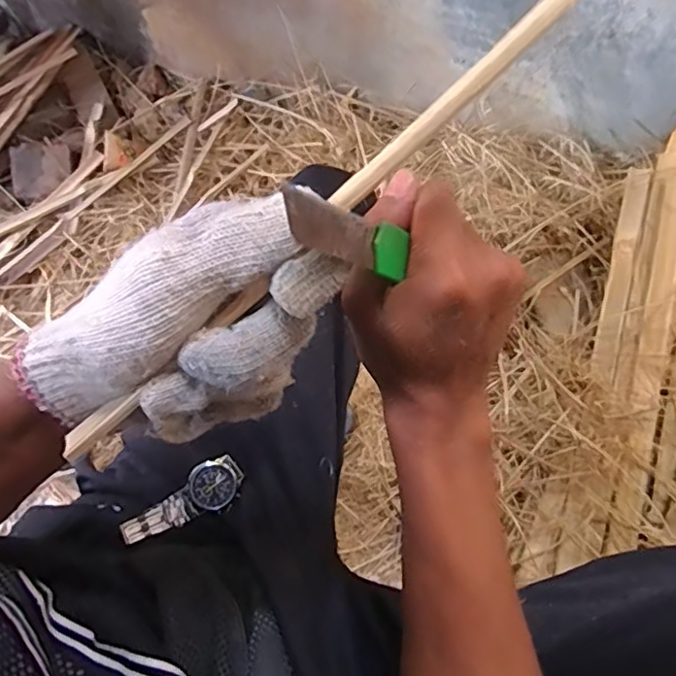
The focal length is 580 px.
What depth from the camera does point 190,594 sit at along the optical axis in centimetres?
37.5

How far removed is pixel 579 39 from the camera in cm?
83.0

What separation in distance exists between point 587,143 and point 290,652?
0.897m

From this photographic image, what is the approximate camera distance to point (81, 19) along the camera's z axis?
111.3 centimetres

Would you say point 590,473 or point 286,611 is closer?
point 286,611

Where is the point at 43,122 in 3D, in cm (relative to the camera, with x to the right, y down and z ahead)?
(-54.3, -39.6, 106.0)

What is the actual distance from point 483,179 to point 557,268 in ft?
0.611

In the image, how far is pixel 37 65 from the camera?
1064 millimetres

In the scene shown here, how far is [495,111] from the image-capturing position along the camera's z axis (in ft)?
3.193

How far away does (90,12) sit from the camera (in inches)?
43.09

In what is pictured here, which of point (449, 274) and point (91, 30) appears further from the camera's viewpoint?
point (91, 30)

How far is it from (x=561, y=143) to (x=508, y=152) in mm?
87

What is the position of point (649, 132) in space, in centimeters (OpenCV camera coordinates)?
(48.8, -32.2, 90.1)

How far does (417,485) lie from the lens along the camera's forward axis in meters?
0.269

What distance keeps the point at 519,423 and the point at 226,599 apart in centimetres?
50.0

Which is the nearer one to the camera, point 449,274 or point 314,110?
point 449,274

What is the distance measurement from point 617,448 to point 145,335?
0.670 m

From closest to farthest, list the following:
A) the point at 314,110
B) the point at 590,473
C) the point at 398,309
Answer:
the point at 398,309
the point at 590,473
the point at 314,110

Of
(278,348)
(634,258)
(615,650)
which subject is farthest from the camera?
(634,258)

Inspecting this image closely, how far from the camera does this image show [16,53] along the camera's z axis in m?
1.097

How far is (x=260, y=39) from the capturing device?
0.985 meters

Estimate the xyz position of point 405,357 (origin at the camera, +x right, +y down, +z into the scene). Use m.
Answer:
(0.029, 0.009, 0.251)

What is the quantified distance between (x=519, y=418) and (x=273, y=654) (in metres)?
0.501
